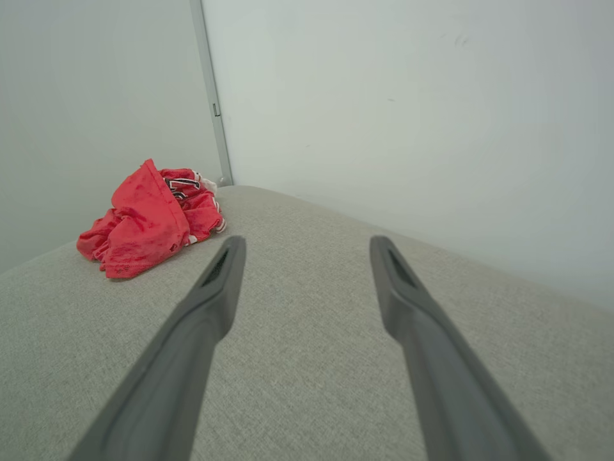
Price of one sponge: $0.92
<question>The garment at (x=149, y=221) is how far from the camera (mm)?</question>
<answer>395</answer>
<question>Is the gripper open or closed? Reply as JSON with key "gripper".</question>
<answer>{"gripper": "open"}</answer>
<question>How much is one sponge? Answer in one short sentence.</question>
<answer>One sponge costs $0.92.</answer>
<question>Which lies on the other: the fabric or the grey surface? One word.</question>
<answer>Fabric</answer>
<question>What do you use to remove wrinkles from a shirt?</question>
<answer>an iron</answer>
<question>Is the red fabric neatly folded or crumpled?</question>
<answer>crumpled</answer>
